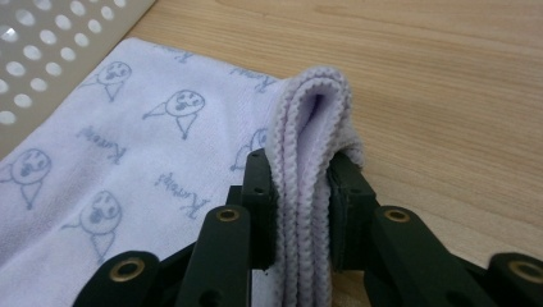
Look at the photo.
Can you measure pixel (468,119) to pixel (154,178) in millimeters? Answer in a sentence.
Taking depth into account, pixel (468,119) and pixel (154,178) are 134 millimetres apart.

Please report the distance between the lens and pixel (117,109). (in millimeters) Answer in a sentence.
Seen from the camera, pixel (117,109) lies at a depth of 140 millimetres.

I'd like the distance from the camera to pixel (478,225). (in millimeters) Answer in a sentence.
The depth at pixel (478,225) is 97 millimetres.

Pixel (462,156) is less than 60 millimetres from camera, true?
Nope.

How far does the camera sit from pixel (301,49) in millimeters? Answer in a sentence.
In camera coordinates, pixel (301,49) has a depth of 163 millimetres.

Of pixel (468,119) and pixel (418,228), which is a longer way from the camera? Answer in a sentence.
Of pixel (468,119) and pixel (418,228), the one sitting further away is pixel (468,119).

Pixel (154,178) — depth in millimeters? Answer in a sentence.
Pixel (154,178) has a depth from the camera of 118 millimetres.

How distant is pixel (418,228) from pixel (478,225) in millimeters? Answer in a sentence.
The segment joining pixel (478,225) and pixel (418,228) has a length of 51 millimetres.

